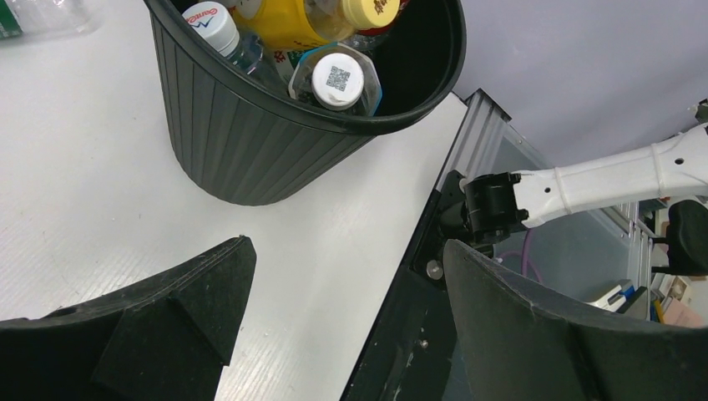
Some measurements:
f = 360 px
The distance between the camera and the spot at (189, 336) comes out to 95 millimeters.
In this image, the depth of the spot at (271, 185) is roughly 348 millimeters.
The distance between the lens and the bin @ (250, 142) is 258 millimeters.
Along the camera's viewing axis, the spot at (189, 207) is 414 millimeters out.
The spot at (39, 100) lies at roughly 375 millimeters from the camera.
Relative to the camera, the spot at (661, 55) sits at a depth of 568 millimeters.
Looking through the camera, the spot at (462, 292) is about 119 millimeters away.
